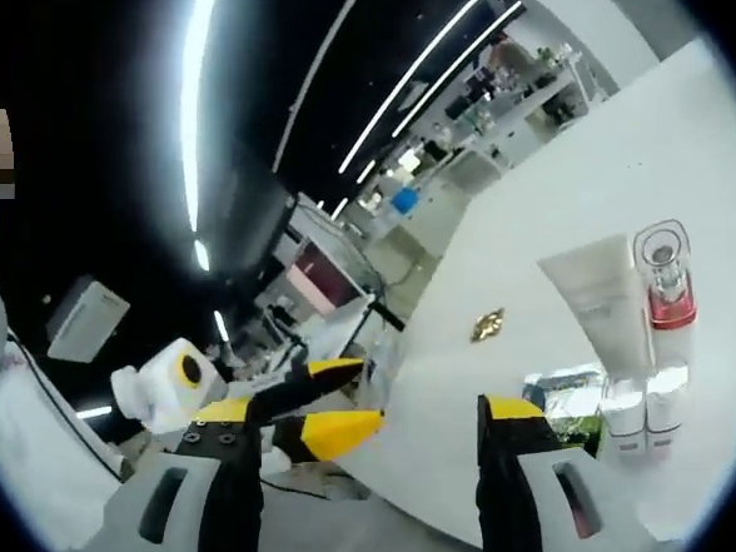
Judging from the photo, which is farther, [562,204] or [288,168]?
[288,168]

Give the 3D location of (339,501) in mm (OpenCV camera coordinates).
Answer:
(-41, 330, 283)

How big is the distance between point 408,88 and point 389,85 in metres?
0.47

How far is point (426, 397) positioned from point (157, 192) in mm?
2819

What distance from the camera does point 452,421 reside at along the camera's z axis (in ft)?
1.09

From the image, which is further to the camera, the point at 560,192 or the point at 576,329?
the point at 560,192

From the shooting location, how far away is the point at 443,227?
2.77 meters

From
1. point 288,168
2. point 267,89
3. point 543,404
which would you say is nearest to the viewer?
point 543,404

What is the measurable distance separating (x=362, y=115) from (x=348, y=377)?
183.85 inches

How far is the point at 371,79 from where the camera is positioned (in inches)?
128.72

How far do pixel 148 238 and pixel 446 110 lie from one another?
5004 mm

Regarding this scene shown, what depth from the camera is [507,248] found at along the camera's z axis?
0.57 metres

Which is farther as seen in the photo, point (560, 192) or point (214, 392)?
point (560, 192)

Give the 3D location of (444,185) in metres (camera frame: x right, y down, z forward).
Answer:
(0.744, -0.877, 2.399)

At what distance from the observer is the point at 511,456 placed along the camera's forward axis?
5.9 cm

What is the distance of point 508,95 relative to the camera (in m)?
2.93

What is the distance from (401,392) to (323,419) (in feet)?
1.33

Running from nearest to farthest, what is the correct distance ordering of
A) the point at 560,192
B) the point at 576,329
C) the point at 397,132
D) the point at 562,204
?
1. the point at 576,329
2. the point at 562,204
3. the point at 560,192
4. the point at 397,132

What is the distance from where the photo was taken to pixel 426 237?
119.81 inches

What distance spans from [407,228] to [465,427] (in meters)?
2.96

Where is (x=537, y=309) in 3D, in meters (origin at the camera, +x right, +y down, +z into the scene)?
(0.263, 0.051, 0.349)

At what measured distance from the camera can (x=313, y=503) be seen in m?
0.26

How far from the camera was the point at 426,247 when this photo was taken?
3.15 metres
